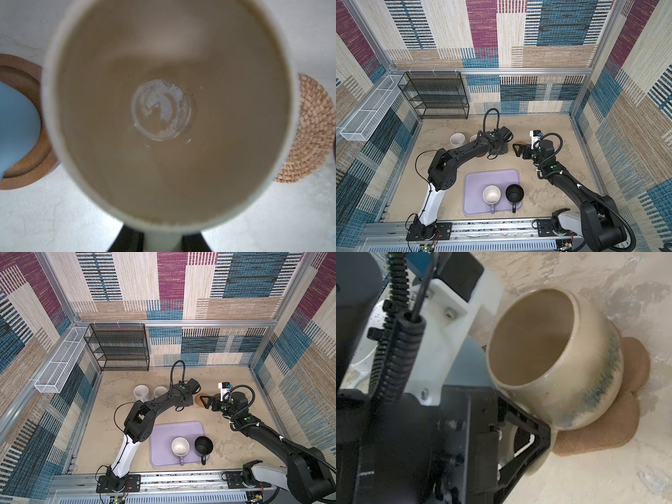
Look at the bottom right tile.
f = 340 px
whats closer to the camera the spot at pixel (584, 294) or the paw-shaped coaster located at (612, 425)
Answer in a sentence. Of the spot at pixel (584, 294) and the paw-shaped coaster located at (612, 425), the one in front from the camera's view is the paw-shaped coaster located at (612, 425).
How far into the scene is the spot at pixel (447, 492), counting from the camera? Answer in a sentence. Looking through the camera, the spot at pixel (447, 492) is about 177 mm away.
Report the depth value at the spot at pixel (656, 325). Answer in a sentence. The picture puts the spot at pixel (656, 325) at a depth of 297 mm.
